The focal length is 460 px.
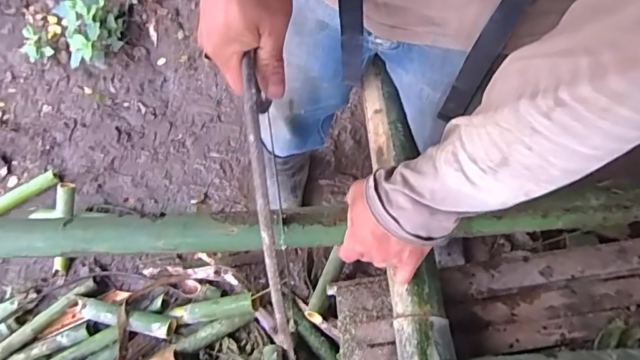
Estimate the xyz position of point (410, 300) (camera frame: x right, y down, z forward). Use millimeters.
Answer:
(102, 136, 514)

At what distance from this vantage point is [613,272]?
569 mm

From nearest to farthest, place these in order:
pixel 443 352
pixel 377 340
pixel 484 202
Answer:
pixel 484 202, pixel 443 352, pixel 377 340

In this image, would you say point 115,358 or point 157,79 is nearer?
point 115,358

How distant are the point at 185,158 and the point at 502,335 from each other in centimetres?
94.2

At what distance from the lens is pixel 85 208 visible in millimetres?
1179

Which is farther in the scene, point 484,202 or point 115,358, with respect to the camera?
point 115,358

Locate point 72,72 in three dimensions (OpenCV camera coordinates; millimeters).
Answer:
(-700, -303, 1289)

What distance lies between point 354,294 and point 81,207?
90.3 centimetres

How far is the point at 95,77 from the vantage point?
1.287 meters

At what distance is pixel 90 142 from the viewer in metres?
1.251

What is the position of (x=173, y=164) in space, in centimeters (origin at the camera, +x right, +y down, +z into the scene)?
(-39.7, -4.1, 123.5)

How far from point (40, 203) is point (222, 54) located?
1.086m

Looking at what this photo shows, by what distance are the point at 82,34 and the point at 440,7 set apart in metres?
1.143

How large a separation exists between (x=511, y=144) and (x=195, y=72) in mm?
1133

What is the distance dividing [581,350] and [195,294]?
80.1 cm

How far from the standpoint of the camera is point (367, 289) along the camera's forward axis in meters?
0.574

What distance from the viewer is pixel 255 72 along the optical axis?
364 mm

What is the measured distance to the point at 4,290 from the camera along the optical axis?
3.632 feet

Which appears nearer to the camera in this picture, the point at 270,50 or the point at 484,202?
the point at 270,50

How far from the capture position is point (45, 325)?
1047mm

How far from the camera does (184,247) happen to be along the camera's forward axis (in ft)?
1.661

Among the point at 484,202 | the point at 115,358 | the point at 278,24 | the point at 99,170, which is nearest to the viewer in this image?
the point at 278,24
